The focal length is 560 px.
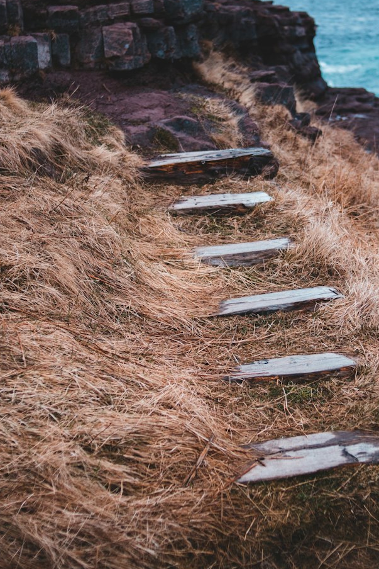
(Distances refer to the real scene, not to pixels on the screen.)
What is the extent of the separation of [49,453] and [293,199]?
3414mm

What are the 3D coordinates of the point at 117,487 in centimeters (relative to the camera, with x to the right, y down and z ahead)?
(-29, 82, 233)

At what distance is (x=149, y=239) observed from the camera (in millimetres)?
4243

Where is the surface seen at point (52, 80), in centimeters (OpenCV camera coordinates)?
(-159, -236, 639)

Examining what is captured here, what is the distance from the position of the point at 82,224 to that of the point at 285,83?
733cm

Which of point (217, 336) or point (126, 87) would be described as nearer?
point (217, 336)

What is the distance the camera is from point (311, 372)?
2.99m

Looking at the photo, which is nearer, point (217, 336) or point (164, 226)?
point (217, 336)

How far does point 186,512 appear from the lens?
224 cm

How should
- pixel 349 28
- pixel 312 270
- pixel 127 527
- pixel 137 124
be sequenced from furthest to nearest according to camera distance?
pixel 349 28 → pixel 137 124 → pixel 312 270 → pixel 127 527

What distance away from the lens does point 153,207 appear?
4742 millimetres

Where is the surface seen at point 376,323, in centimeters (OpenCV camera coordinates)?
(116, 24, 343)

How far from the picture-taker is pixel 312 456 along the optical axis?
8.22 feet

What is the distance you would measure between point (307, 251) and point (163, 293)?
1216 millimetres

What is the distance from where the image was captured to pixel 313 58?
13802 millimetres

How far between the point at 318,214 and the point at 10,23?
14.4 ft

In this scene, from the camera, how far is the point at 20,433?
8.10 ft

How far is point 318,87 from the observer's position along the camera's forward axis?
13.6m

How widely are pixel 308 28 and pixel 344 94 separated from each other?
1.95 metres

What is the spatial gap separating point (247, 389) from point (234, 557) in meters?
0.92

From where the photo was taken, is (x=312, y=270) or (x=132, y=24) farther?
(x=132, y=24)

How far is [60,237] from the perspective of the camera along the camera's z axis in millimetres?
3736

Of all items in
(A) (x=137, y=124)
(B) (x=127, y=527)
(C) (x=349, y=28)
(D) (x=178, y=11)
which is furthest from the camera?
(C) (x=349, y=28)
